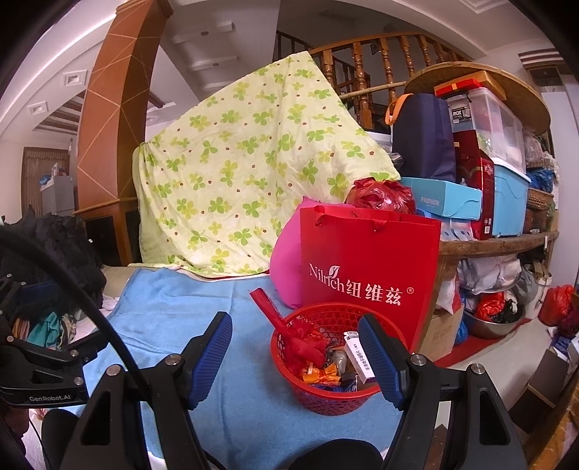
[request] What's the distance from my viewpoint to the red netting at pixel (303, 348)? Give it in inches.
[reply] 13.1 in
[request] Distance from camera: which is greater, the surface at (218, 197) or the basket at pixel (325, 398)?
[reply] the surface at (218, 197)
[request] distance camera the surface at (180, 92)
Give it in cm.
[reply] 277.3 cm
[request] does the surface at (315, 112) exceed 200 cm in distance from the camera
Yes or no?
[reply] no
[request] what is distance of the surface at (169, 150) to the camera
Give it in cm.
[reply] 110.3 cm
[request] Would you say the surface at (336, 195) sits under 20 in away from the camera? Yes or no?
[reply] no
